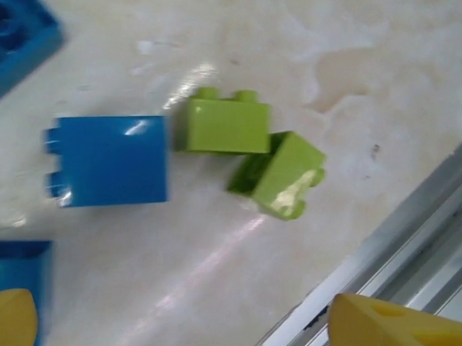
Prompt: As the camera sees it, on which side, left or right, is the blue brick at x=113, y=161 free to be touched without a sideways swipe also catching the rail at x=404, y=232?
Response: left

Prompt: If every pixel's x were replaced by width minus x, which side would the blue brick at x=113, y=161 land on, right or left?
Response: right

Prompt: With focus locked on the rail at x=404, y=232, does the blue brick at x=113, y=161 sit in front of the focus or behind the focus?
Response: in front of the focus

